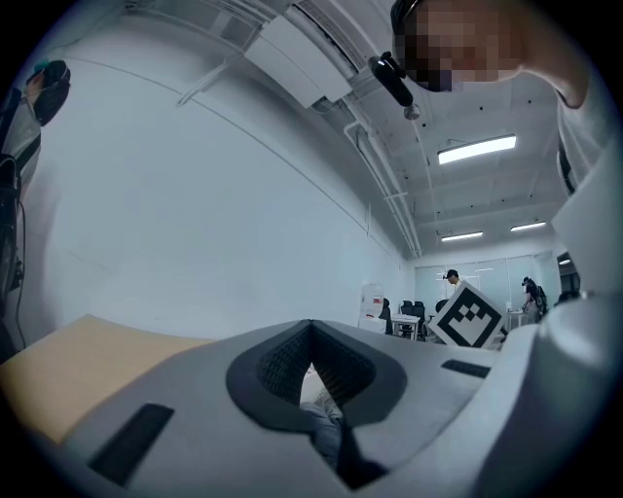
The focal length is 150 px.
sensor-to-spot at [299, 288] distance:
118 centimetres.
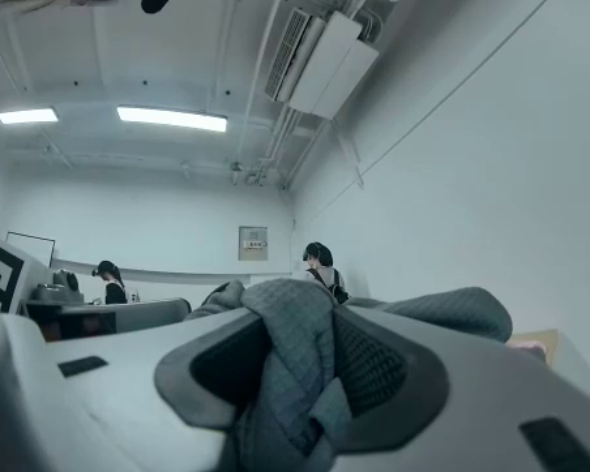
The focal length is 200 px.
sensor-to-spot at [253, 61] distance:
169 centimetres.
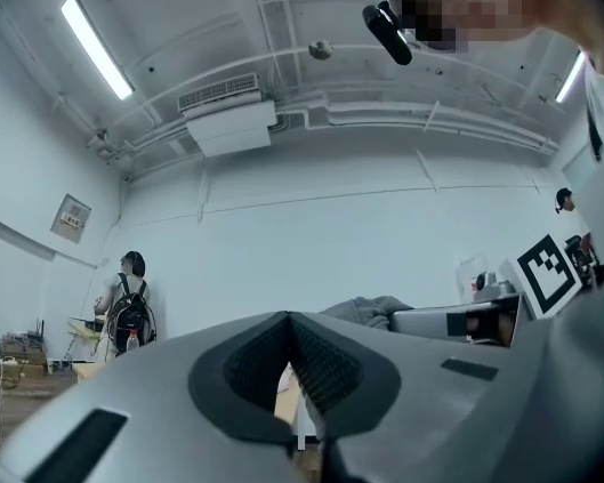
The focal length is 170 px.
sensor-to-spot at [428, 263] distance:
142 centimetres.
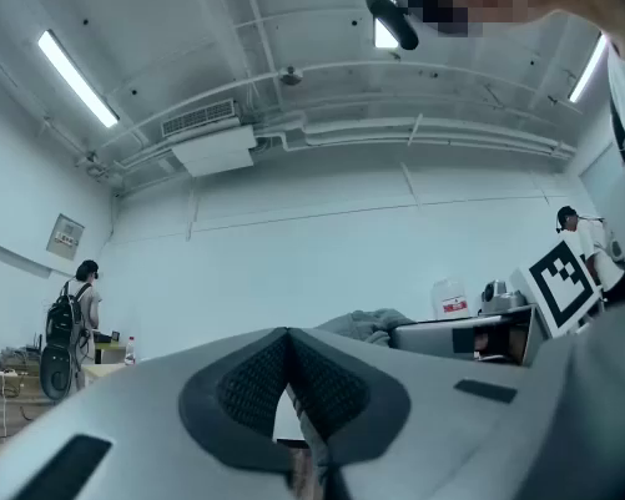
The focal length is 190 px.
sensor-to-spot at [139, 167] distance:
193 centimetres.
